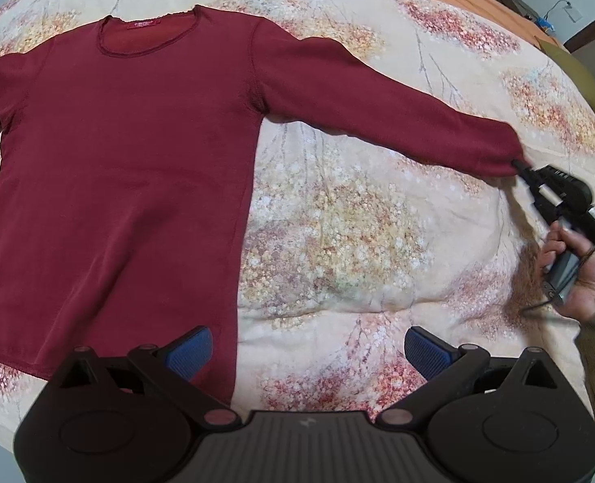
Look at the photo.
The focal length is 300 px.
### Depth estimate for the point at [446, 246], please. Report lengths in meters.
0.349 m

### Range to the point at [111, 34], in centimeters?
32.1 cm

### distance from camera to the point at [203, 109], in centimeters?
32.5 cm

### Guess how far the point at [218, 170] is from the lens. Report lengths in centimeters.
32.0 cm

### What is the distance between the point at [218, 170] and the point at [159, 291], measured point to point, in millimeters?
144 mm

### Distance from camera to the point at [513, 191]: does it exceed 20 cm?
yes

